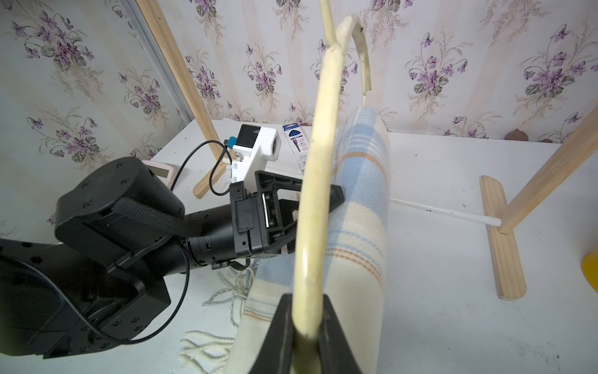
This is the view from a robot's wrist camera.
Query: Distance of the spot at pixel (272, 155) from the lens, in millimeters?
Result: around 255 mm
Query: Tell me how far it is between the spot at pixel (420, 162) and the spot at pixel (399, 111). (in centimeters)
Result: around 15.9 cm
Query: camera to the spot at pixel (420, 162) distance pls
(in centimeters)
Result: around 48.0 cm
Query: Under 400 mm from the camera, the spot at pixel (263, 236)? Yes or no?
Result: yes
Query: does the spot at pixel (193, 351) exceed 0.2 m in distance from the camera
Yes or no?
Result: yes
